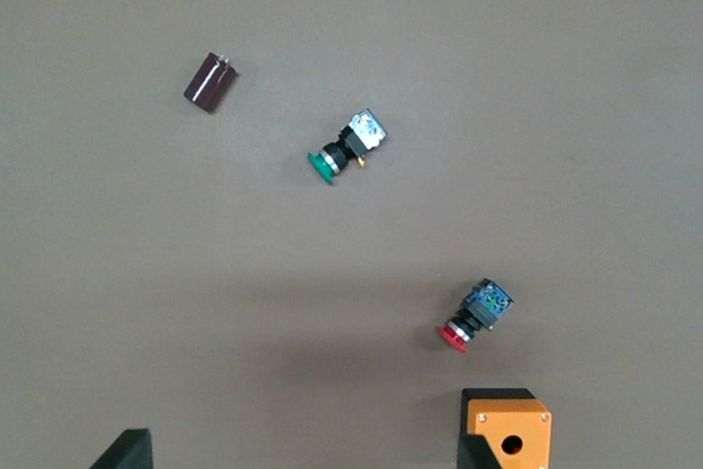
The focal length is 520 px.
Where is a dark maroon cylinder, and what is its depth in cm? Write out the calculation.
Position in the image: (215, 74)
Edges: (196, 105), (226, 57)
Span in pixels = √((226 − 196)² + (105 − 57)²) = 57 px
Physical span ≈ 5.6 cm
Depth = focal length × physical span / span in pixels = 520 × 5.6 / 57 = 51.1 cm
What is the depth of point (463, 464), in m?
0.144
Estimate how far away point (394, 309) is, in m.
0.571
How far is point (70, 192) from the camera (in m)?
0.551
